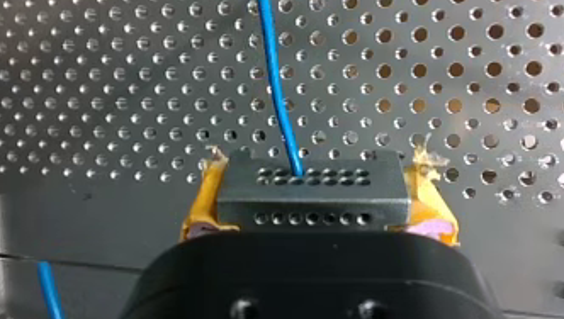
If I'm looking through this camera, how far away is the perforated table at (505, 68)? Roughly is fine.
0.27 m
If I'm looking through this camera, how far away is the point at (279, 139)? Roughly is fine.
0.32 m
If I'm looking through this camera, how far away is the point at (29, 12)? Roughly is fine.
0.37 m
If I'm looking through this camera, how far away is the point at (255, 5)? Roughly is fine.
0.31 m
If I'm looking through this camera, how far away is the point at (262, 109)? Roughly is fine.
0.32 m
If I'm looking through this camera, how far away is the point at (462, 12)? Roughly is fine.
0.27 m
